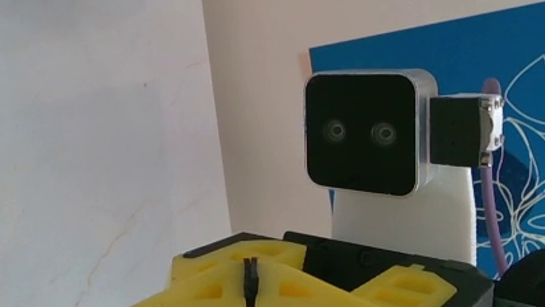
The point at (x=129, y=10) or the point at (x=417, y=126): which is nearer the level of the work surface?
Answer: point at (x=129, y=10)
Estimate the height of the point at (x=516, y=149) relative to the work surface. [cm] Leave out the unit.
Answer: 35.4
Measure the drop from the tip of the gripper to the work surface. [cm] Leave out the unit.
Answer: 28.3
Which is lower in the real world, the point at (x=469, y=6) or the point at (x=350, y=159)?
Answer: point at (x=350, y=159)
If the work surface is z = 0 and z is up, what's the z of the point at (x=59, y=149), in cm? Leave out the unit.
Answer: 0.0
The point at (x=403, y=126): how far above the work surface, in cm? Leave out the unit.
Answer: 30.2
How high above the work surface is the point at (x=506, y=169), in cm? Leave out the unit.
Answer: 34.0
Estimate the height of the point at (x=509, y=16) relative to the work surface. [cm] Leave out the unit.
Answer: 37.2
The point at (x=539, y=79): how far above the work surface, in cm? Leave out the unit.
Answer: 39.0
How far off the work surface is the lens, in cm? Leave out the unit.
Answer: 32.5
